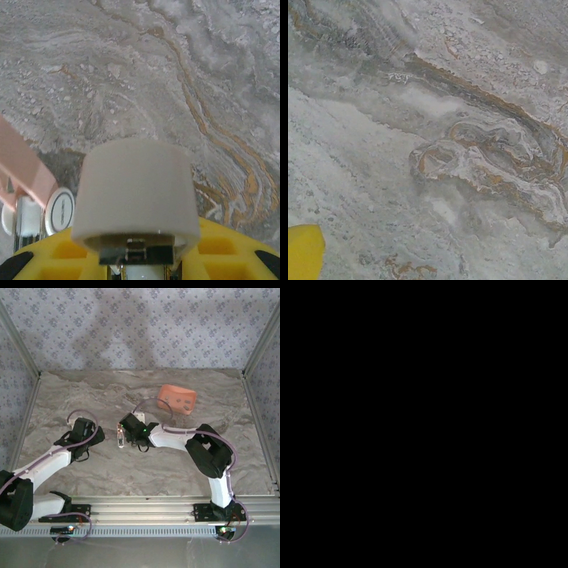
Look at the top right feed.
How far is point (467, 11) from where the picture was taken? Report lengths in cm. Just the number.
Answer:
18.8
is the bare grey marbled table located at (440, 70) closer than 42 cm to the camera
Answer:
Yes
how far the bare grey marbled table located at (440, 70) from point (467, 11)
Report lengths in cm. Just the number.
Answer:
4.9
